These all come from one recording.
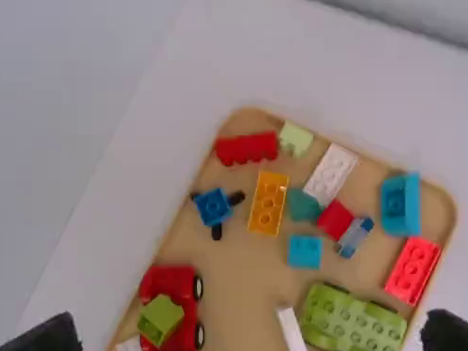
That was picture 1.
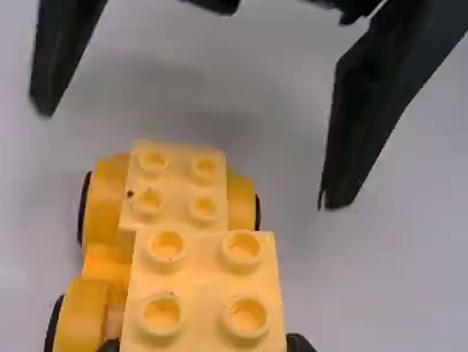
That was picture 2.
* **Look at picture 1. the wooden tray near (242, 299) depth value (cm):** 38
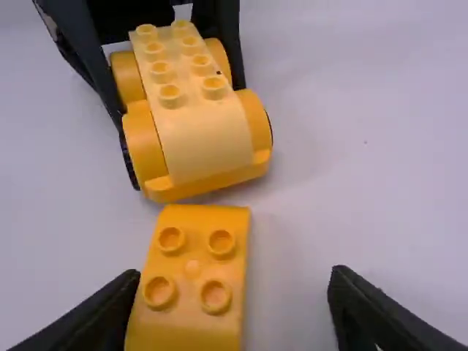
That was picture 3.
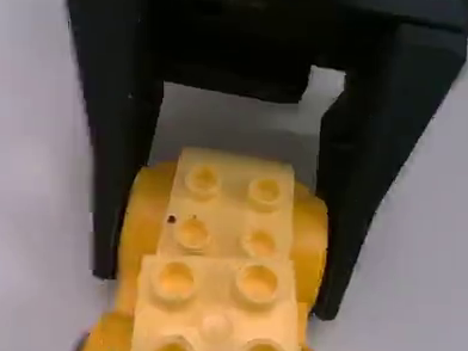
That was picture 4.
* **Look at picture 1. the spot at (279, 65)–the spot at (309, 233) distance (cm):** 20
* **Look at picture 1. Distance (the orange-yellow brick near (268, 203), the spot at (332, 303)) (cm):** 12
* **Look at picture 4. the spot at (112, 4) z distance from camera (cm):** 11
